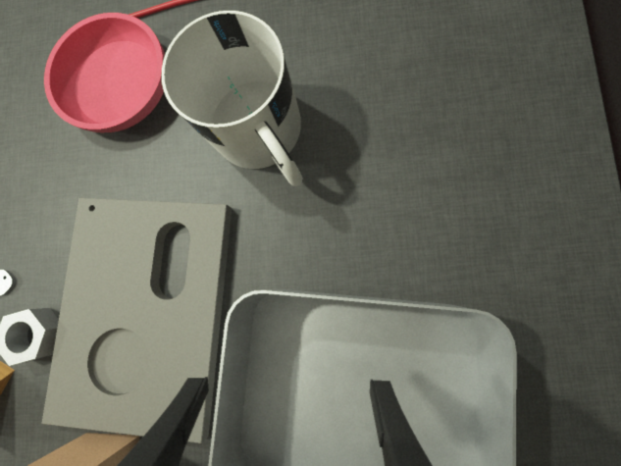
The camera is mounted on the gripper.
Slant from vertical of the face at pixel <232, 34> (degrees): 0
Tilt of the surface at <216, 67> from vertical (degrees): 1
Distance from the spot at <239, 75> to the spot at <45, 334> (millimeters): 258
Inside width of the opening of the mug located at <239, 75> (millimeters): 76
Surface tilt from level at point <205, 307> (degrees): 0
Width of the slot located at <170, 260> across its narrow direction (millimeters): 29
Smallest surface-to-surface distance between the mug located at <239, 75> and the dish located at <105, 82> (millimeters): 43
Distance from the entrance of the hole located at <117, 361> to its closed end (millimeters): 6
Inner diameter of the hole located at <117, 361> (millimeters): 50
